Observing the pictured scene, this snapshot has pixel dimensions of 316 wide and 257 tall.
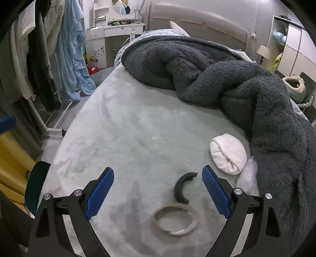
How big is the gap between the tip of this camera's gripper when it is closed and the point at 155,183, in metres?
0.051

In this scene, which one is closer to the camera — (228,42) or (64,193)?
(64,193)

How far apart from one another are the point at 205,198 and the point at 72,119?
3.501ft

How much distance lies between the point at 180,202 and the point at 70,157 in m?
0.199

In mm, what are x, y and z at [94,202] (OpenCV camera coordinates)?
(-43, 47, 65)

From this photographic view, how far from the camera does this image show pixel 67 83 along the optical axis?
0.786 metres

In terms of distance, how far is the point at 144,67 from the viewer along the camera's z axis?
0.301m

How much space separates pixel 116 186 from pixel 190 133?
0.168 meters

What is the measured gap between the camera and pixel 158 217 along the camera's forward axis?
0.132 m

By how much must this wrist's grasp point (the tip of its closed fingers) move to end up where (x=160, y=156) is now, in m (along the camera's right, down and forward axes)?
(0.003, 0.002, 0.066)

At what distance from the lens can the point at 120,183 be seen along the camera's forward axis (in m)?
0.158

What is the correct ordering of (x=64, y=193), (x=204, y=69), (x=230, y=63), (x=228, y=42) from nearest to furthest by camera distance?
1. (x=64, y=193)
2. (x=230, y=63)
3. (x=204, y=69)
4. (x=228, y=42)

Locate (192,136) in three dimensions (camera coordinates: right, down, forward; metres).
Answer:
(0.068, 0.007, 0.231)

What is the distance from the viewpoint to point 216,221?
0.126 m

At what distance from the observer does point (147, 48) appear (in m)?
0.291

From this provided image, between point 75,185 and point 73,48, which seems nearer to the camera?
point 75,185

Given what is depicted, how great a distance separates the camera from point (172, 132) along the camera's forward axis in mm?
234

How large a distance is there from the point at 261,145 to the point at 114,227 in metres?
0.296

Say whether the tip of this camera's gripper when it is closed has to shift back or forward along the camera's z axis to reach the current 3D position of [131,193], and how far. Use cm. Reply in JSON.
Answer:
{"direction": "forward", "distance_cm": 2.2}

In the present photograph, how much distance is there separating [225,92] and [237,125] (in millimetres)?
94

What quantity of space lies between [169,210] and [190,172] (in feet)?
0.209

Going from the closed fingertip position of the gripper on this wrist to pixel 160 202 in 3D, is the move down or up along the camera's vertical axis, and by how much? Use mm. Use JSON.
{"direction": "down", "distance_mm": 58}

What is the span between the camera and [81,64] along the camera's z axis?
901 mm

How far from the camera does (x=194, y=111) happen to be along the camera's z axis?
0.285 metres

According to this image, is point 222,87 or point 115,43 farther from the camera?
point 115,43

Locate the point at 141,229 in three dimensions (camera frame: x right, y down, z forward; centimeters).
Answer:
(-2.2, 12.3, 11.9)

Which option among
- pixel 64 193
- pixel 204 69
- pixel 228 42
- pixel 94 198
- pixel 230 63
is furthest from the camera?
pixel 228 42
